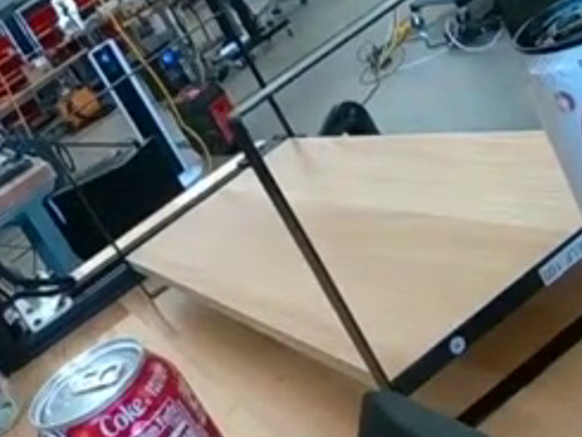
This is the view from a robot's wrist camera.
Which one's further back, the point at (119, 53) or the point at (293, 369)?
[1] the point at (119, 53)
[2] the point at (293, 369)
[1]
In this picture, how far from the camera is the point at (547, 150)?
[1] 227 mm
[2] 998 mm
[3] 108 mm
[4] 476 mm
[4]
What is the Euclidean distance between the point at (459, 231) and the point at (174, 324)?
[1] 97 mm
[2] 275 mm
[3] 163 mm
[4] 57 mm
[2]
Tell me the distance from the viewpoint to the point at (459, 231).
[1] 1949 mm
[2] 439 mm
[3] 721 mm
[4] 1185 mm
[2]
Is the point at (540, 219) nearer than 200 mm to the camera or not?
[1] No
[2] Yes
[1]
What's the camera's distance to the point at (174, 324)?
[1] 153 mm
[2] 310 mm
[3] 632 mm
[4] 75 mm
[3]
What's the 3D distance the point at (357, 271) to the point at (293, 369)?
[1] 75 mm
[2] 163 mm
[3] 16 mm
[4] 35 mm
[1]
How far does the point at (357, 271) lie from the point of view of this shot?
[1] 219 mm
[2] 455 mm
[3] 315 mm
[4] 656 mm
[2]
